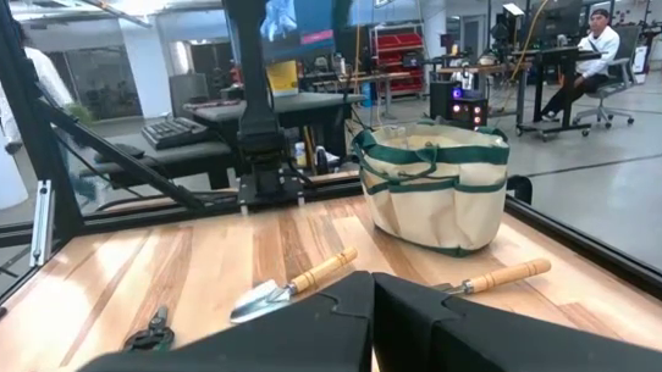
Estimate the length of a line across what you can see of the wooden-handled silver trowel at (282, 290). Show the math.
Actual size ≈ 15.0 cm
Endpoints: (231, 312), (346, 264)
Apparent size = √((346 - 231)² + (312 - 264)²) = 125 px
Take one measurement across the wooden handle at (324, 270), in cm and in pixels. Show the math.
Actual size ≈ 9.0 cm
Endpoints: (295, 287), (357, 252)
Apparent size = √((357 - 295)² + (287 - 252)²) = 71 px
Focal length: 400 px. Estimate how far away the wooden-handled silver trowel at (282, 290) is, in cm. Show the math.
Depth = focal length · actual size / apparent size = 400 · 15.0 / 125 = 48.0 cm
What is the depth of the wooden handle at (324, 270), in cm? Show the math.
Depth = focal length · actual size / apparent size = 400 · 9.0 / 71 = 50.7 cm
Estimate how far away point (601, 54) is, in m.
4.050
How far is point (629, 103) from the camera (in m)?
4.924
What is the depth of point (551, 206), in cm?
283.4
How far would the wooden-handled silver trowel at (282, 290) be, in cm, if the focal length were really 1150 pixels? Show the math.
Depth = focal length · actual size / apparent size = 1150 · 15.0 / 125 = 138.0 cm
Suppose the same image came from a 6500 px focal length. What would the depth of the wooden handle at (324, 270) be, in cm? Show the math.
Depth = focal length · actual size / apparent size = 6500 · 9.0 / 71 = 823.9 cm
